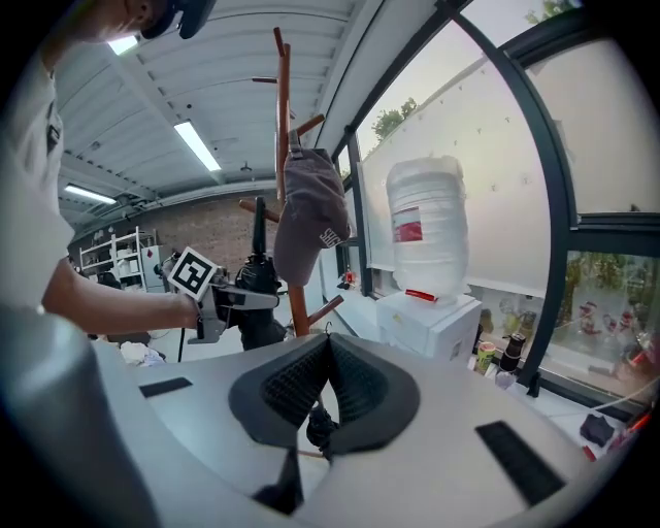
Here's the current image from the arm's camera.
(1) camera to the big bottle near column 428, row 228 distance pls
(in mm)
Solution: 398 millimetres
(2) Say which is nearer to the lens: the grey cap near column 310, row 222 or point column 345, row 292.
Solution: the grey cap near column 310, row 222
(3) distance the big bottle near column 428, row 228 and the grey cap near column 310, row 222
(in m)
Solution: 0.35 metres
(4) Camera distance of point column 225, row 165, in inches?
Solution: 98 inches
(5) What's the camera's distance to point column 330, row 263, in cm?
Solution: 282 centimetres
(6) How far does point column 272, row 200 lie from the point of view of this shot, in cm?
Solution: 341 centimetres
